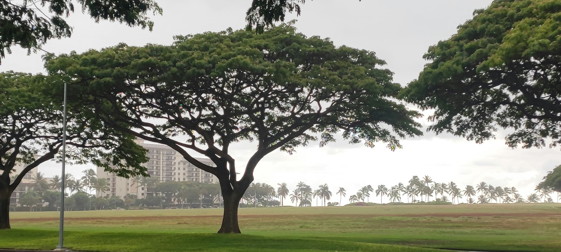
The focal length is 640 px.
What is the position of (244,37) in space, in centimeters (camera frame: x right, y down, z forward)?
(-183, -450, 3249)

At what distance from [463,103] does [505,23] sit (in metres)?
3.91

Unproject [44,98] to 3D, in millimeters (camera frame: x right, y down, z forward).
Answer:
(-12838, -1503, 34341)

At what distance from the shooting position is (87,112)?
3383cm

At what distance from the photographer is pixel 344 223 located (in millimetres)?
65044

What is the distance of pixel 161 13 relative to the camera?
1081 cm

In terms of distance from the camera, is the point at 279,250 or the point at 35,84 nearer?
the point at 279,250

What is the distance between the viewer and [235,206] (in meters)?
35.7

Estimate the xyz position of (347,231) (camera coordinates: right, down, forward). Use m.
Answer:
(5.45, 8.65, 52.08)

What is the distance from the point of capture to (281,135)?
35242 mm

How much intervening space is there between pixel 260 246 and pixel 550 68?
1398 centimetres

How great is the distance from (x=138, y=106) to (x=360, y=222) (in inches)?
1530

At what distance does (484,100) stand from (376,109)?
6252mm

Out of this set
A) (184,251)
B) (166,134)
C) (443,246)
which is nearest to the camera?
(184,251)

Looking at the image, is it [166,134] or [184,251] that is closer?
[184,251]

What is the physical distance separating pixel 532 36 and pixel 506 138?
901cm

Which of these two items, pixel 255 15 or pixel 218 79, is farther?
pixel 218 79

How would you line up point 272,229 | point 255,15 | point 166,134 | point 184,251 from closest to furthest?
point 255,15 < point 184,251 < point 166,134 < point 272,229

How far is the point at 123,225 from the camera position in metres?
62.0

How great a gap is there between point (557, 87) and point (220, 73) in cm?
1435

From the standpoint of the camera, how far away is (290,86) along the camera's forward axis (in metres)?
31.4

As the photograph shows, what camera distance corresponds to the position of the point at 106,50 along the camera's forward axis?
33017 millimetres

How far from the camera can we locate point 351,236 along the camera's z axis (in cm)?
4168
